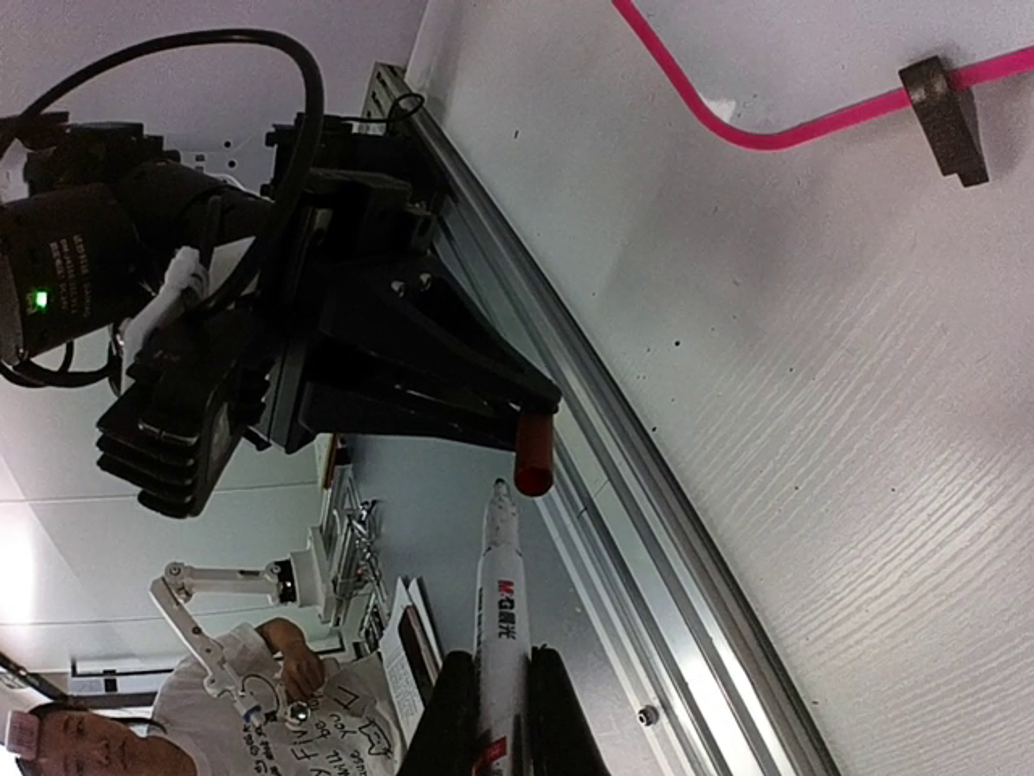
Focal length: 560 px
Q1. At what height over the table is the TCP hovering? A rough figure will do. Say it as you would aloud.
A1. Six inches

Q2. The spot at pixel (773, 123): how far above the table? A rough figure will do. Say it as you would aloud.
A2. Two inches

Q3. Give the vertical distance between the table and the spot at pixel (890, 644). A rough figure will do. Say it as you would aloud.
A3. Zero inches

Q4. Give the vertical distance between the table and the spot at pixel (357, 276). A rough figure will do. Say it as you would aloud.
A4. Six inches

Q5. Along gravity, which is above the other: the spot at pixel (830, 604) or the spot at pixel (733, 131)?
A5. The spot at pixel (733, 131)

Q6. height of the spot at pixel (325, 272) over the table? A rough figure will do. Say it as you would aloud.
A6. Seven inches

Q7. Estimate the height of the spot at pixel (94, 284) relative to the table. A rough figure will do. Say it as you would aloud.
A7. Ten inches

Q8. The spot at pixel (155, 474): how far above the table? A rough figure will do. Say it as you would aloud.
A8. Eight inches

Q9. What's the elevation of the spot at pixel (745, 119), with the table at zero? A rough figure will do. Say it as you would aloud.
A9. Two inches

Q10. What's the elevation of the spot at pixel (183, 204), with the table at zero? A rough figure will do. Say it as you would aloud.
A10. Eight inches

